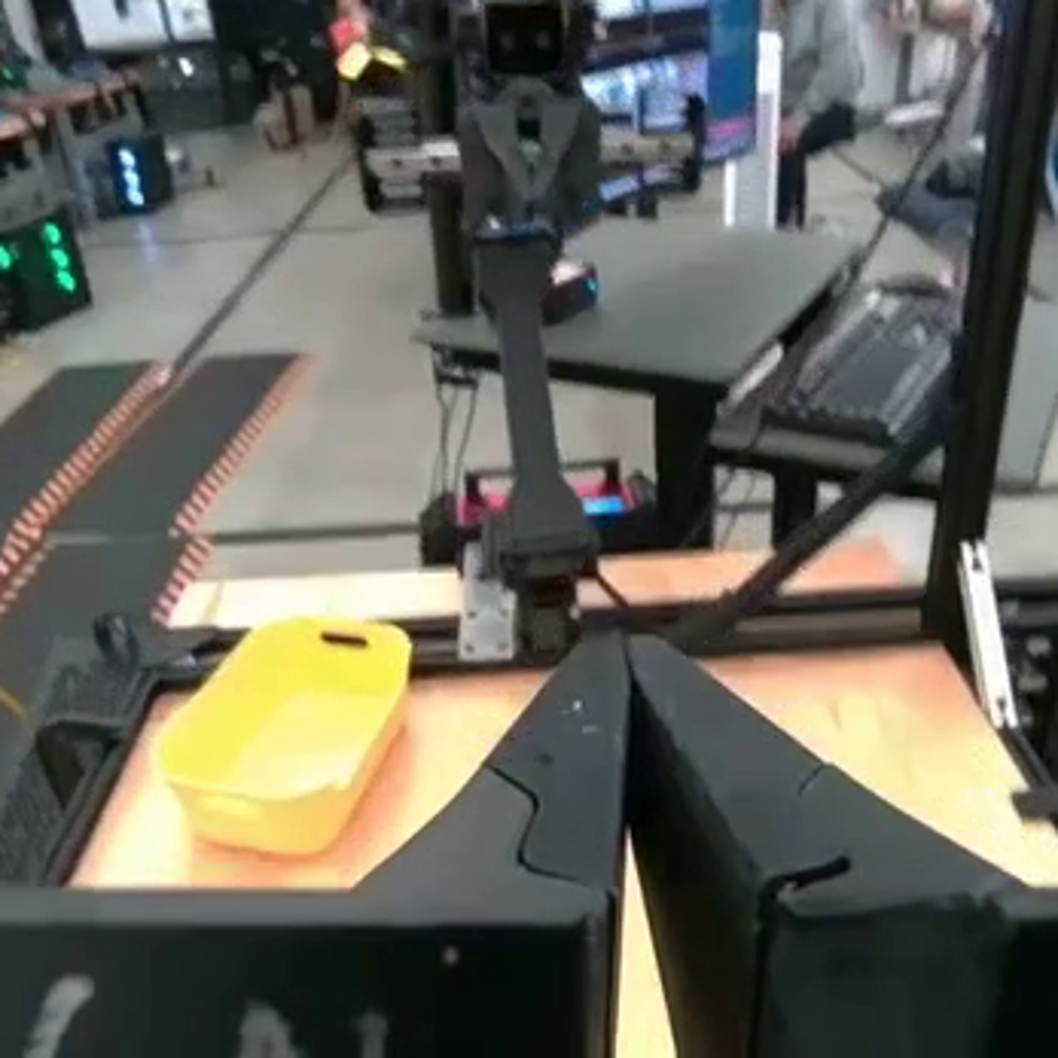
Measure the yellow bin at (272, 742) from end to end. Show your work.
Real span: about 21.0 cm
Edge pixels: (219, 839), (343, 618)
Apparent span = sqrt((343 - 219)^2 + (839 - 618)^2) = 253 px
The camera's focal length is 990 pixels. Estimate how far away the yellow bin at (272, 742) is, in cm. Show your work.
Distance = focal length * real span / apparent span = 990 * 21.0 / 253 = 82.2 cm
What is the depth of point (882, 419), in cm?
107.0
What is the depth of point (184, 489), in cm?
300.1
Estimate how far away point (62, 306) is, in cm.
449.9
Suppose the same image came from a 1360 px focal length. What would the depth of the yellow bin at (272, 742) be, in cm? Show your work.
Distance = focal length * real span / apparent span = 1360 * 21.0 / 253 = 112.9 cm
